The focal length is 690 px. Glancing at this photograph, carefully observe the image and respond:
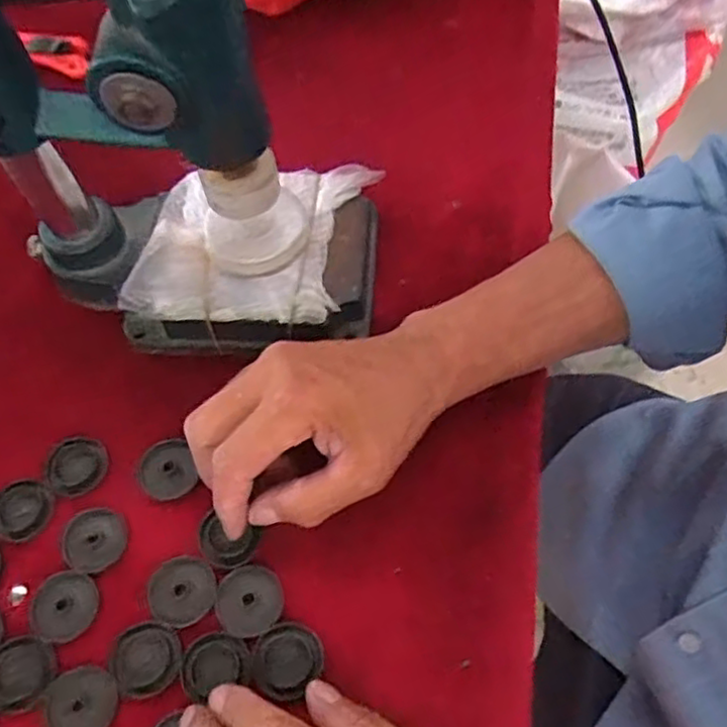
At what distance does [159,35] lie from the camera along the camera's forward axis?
244 mm

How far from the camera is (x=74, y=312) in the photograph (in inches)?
16.74

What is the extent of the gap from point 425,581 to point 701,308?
21.4 cm

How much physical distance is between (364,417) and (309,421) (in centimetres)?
2.7

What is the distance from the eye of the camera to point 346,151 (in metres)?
0.487

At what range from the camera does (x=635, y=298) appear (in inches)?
14.66

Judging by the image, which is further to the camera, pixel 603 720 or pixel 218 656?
pixel 603 720

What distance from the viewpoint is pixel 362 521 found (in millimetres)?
349

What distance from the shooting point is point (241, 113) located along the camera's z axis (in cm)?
30.6

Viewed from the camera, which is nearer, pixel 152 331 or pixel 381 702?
pixel 381 702

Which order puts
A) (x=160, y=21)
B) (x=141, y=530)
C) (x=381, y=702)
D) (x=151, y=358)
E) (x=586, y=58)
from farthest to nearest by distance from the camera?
(x=586, y=58), (x=151, y=358), (x=141, y=530), (x=381, y=702), (x=160, y=21)

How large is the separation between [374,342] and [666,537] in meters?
0.263

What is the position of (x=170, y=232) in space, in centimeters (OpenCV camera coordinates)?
(-11.3, -7.6, 39.9)

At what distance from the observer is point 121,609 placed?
0.337 meters

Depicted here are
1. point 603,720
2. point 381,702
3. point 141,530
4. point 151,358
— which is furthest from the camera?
point 603,720

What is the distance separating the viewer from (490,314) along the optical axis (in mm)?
362

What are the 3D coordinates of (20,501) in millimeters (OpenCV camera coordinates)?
(-183, 74, 366)

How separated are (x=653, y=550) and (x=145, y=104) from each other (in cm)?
41.3

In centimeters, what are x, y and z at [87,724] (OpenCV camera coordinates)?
(-12.7, 16.6, 31.6)

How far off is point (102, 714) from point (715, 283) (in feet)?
1.249

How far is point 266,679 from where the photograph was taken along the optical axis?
320mm

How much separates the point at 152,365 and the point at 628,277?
0.893 feet

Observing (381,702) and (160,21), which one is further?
(381,702)
